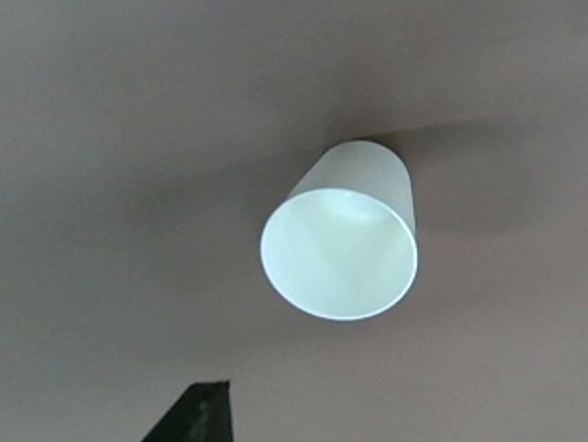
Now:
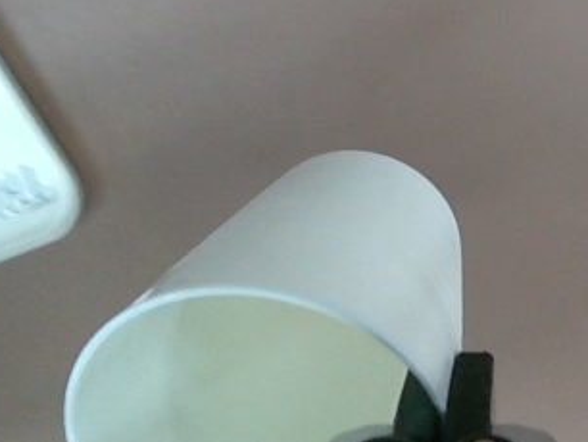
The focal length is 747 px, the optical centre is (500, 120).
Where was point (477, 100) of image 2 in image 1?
[24, 146]
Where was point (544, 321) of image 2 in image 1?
[82, 354]
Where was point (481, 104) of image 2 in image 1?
[27, 150]
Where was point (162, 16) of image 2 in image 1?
out of view
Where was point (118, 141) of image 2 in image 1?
out of view
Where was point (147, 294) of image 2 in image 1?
moved
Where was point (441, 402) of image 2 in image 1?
on the gripper
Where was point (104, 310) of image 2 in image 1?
out of view
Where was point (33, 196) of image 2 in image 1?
out of view
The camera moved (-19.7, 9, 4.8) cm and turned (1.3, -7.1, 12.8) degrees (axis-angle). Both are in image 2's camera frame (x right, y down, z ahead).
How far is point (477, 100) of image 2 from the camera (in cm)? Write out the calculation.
Match in image 1: (24, 146)
Lens distortion: too large to triangulate
Depth: about 40.6 cm
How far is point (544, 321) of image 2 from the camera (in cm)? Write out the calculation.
Match in image 1: (82, 354)
Lens distortion: small
Corrected for the turn = (82, 354) rotated by (-1.3, 7.1, -12.8) degrees = (252, 433)
Parallax in x = 252 - 544 = -292 px
Pixels from centre = 252 - 500 = -248 px
Depth = (focal length * move right - pixels from centre * move ahead) / parallax = (747 * (-19.7) - (-248) * 4.8) / (-292) = (-14715.9 - (-1190.4)) / (-292) = -13525.5 / (-292) = 46.3 cm
